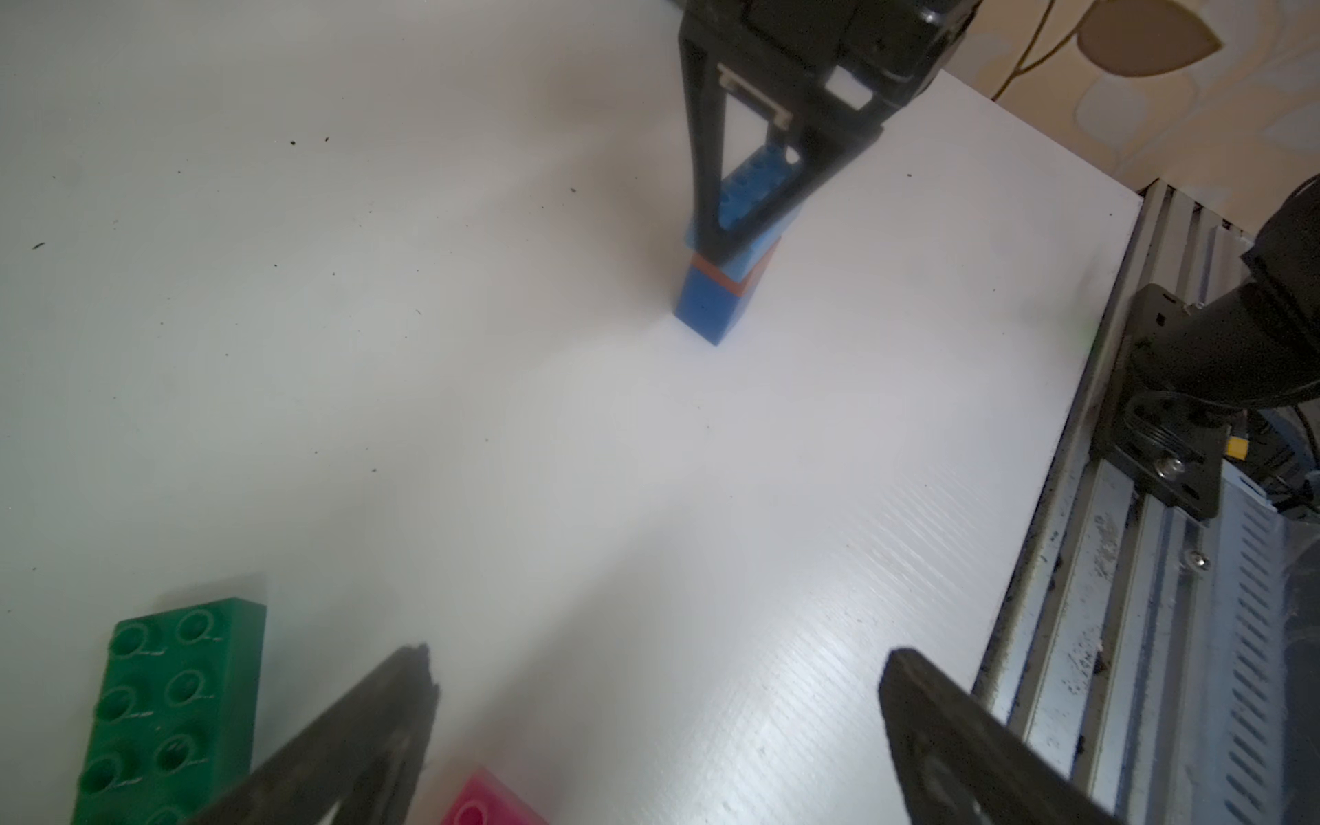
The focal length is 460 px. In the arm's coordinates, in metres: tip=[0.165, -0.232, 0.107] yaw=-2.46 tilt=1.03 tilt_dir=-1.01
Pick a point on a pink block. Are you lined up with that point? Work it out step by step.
Pink block: at (488, 797)
Going straight down, the gripper lands at: (609, 690)
Error right in the image ≈ -0.038 m
Error up in the image ≈ -0.029 m
Image right, in the arm's axes = (cos(yaw), sin(yaw)) = (cos(-2.46), sin(-2.46)) = (-0.777, -0.630)
Image up, in the arm's axes = (-sin(yaw), cos(yaw)) = (0.630, -0.777)
Move = error right · image right + error up · image up = -0.038 · (-0.777, -0.630) + (-0.029) · (0.630, -0.777) = (0.011, 0.046) m
New position = tip + move = (0.165, -0.232) + (0.011, 0.046) = (0.176, -0.186) m
Distance to move = √(0.011² + 0.046²) = 0.047 m
Lined up (within 0.02 m)? 0.047 ≥ 0.02, so no
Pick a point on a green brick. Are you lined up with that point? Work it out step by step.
Green brick: at (176, 706)
Going straight down, the gripper lands at: (609, 690)
Error right in the image ≈ -0.132 m
Error up in the image ≈ -0.006 m
Image right, in the arm's axes = (cos(yaw), sin(yaw)) = (cos(-2.46), sin(-2.46)) = (-0.777, -0.630)
Image up, in the arm's axes = (-sin(yaw), cos(yaw)) = (0.630, -0.777)
Move = error right · image right + error up · image up = -0.132 · (-0.777, -0.630) + (-0.006) · (0.630, -0.777) = (0.099, 0.088) m
New position = tip + move = (0.165, -0.232) + (0.099, 0.088) = (0.264, -0.144) m
Distance to move = √(0.099² + 0.088²) = 0.132 m
Lined up (within 0.02 m)? 0.132 ≥ 0.02, so no
